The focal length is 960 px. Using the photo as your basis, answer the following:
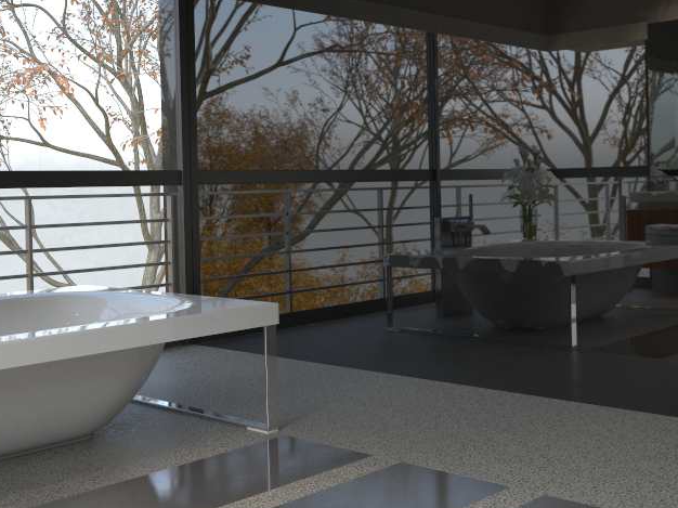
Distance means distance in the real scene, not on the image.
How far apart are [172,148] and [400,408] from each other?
6542 mm

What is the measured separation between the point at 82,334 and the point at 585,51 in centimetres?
243

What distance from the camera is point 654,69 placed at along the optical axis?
156 inches

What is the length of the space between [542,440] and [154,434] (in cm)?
147

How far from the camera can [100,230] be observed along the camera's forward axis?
7.27 meters

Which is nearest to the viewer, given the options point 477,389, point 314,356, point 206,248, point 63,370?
point 63,370

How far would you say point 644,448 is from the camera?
3548 millimetres

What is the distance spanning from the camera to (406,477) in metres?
3.22

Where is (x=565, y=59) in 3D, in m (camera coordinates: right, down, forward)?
(0.98, -0.84, 4.20)

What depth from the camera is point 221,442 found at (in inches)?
144

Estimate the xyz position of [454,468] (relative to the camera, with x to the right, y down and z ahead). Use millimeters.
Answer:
(383, 717, 3314)

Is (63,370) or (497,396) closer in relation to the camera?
(63,370)

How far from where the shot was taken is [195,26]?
5.76m

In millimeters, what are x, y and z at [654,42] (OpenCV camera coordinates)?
(1271, -855, 3947)

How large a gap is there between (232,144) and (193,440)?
7.74 ft

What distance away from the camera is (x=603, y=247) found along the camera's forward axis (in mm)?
4155

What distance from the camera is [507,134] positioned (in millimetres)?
4414

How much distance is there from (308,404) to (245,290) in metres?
1.47

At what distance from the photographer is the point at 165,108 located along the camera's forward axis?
396 inches

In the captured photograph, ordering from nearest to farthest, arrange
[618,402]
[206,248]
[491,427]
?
[491,427]
[618,402]
[206,248]

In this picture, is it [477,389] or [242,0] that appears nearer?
[477,389]

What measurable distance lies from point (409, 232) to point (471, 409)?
3.36ft

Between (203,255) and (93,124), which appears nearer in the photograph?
(203,255)
